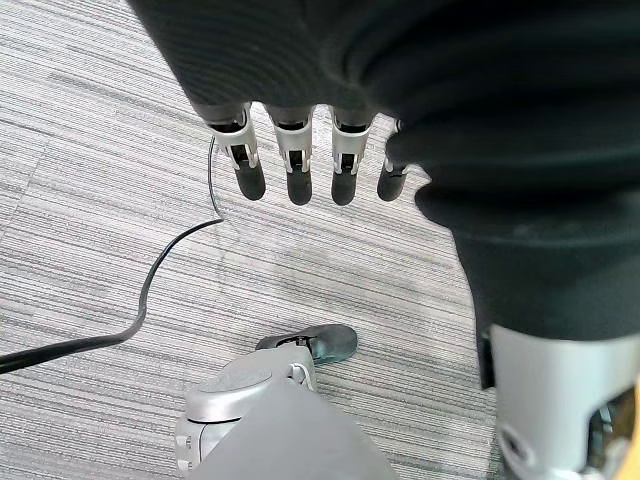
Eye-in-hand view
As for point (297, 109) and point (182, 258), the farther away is point (182, 258).
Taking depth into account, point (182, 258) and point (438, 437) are 564 mm apart.
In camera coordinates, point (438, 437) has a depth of 553 mm.
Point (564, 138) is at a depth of 41 mm.
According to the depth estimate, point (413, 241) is 618 mm from the camera.
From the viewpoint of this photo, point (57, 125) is 525 mm away.
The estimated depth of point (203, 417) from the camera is 231 mm.
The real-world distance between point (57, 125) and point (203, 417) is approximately 590 mm.
